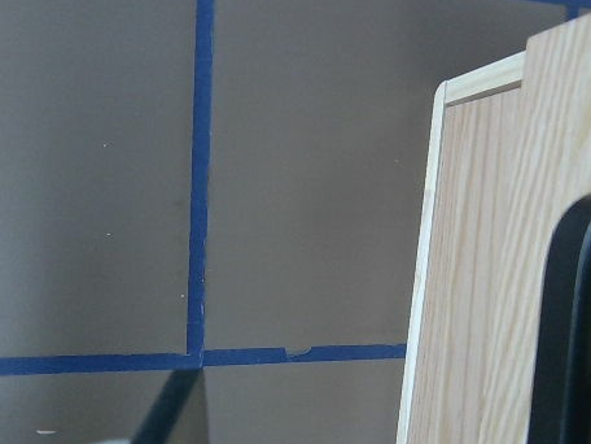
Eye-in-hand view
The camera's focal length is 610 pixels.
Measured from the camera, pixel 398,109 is 37.5 cm away.
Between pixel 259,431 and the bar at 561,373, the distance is 27.1 cm.
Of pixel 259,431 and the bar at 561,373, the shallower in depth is the bar at 561,373.
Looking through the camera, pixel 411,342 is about 38.0 cm away.
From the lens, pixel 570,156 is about 23.6 cm away.
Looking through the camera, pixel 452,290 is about 33.1 cm away.
